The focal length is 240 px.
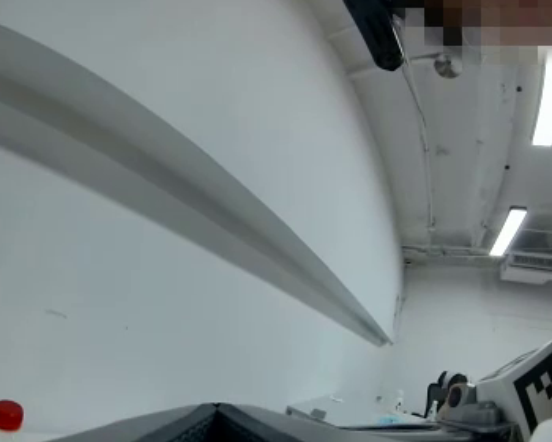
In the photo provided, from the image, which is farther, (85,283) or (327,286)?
(327,286)

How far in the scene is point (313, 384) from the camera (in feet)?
4.254

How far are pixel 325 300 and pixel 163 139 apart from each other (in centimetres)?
126.9

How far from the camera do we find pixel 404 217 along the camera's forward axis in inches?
128.50

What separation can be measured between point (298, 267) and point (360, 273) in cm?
61.0

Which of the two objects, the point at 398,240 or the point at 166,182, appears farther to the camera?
the point at 398,240

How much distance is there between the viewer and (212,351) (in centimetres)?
66.6

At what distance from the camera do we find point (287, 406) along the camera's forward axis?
3.421 ft

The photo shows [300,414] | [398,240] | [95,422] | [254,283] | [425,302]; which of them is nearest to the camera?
[95,422]

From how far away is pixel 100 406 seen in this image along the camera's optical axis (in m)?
0.343

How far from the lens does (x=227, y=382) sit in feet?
2.315

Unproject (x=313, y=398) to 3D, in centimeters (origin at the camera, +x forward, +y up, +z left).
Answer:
(130.3, -112.8, -30.5)

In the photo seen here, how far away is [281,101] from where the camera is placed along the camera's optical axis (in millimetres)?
873

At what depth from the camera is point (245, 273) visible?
0.837 m

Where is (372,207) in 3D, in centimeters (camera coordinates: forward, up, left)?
(196.4, 12.4, -77.0)

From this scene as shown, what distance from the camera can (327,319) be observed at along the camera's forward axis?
57.44 inches

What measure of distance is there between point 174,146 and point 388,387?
451.3 centimetres

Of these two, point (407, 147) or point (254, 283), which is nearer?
point (254, 283)

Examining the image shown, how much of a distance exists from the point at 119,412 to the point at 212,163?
26.79 inches

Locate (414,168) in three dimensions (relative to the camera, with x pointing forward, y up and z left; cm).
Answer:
(255.3, 60.2, -145.6)

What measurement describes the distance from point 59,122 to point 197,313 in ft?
2.031

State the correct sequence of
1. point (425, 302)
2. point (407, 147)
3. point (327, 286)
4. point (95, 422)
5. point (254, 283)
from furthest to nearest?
point (425, 302) → point (407, 147) → point (327, 286) → point (254, 283) → point (95, 422)

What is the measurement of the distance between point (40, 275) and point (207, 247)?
1.511ft
